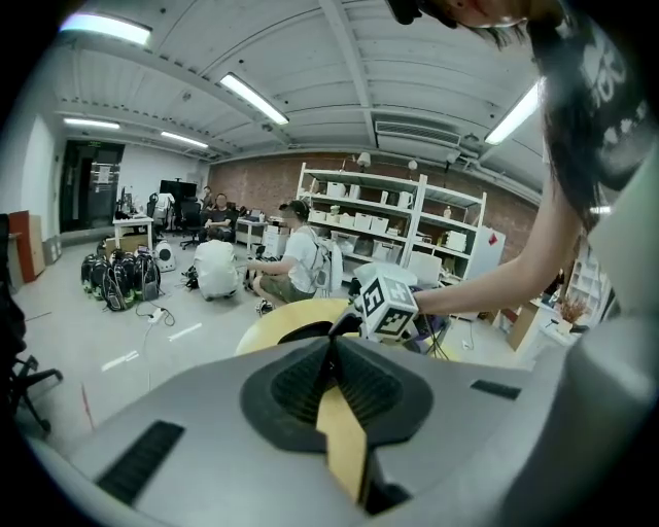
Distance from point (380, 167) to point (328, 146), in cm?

About 114.4 cm, straight-line.

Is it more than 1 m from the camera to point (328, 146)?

Yes.

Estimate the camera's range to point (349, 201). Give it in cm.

Point (349, 201) sits about 230.1 cm away.

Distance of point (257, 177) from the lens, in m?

The depth is 3.548 m.

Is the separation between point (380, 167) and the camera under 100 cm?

No.

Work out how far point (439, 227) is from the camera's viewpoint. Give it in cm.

232.5 cm from the camera.

